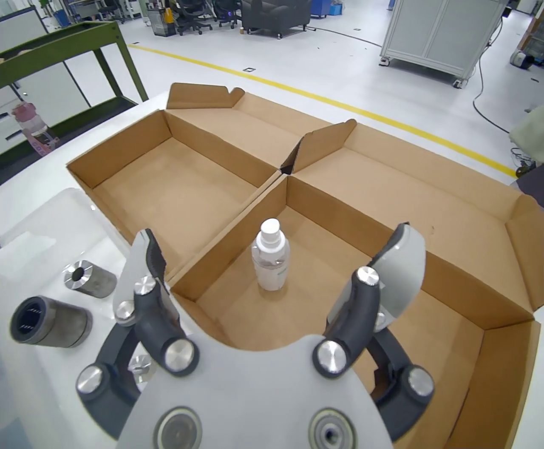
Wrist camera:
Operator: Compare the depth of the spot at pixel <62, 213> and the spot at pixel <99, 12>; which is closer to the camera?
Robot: The spot at pixel <62, 213>.
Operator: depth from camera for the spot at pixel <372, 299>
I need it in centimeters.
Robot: 7.5 cm.
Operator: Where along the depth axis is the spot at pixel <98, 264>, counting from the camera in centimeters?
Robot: 30.6 cm.
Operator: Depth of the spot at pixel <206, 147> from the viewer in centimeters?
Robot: 39.7 cm.
